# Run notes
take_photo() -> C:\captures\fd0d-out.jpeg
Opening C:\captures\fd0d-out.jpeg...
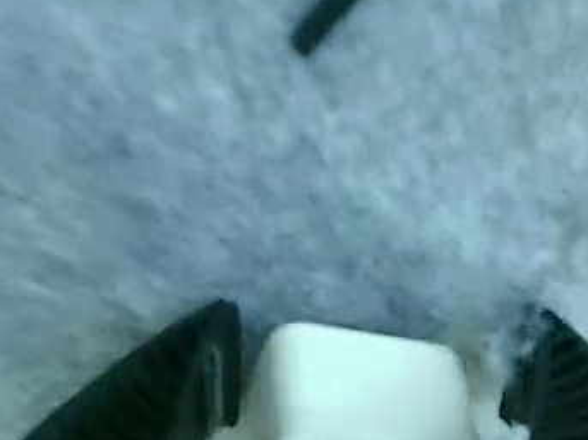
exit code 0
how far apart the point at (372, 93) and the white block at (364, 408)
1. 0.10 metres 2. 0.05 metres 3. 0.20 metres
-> 2. 0.05 metres
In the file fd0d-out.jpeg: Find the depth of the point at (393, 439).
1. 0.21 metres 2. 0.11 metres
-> 2. 0.11 metres
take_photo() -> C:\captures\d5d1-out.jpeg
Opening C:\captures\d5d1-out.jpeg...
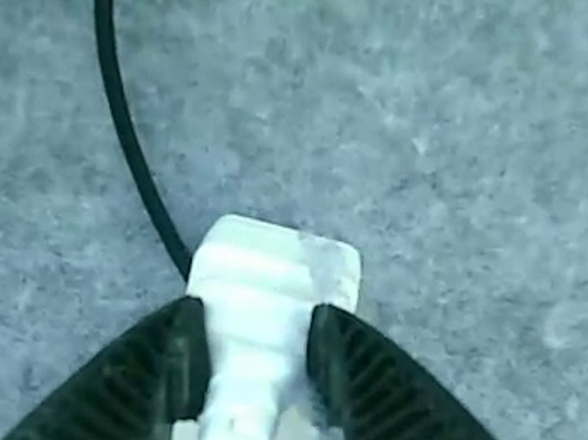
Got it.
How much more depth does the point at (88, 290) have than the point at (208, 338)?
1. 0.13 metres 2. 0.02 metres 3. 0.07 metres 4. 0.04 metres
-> 4. 0.04 metres
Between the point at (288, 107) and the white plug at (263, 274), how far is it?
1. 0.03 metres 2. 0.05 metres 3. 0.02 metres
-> 1. 0.03 metres
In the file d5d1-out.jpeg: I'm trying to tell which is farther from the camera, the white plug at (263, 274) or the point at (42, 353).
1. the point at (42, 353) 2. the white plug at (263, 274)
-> 1. the point at (42, 353)
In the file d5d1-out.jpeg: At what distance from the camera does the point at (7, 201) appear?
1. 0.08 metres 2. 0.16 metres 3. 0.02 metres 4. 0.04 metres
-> 2. 0.16 metres
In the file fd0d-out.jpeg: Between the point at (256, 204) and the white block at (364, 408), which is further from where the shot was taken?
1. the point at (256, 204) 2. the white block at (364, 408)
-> 1. the point at (256, 204)
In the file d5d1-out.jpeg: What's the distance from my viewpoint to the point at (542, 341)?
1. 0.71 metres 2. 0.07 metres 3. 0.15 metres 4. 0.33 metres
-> 3. 0.15 metres
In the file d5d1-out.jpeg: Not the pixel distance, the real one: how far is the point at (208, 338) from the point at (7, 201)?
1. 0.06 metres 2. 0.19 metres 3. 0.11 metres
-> 1. 0.06 metres
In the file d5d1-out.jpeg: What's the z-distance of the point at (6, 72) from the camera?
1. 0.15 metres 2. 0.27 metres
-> 1. 0.15 metres
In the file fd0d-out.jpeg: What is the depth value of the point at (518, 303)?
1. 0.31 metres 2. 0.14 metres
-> 2. 0.14 metres
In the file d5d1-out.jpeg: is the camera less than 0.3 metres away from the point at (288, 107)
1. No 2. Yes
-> 2. Yes
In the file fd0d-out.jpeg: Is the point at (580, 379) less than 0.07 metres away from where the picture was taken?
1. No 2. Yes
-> 1. No
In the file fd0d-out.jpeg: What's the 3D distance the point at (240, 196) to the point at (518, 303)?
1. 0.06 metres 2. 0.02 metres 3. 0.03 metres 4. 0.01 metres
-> 1. 0.06 metres
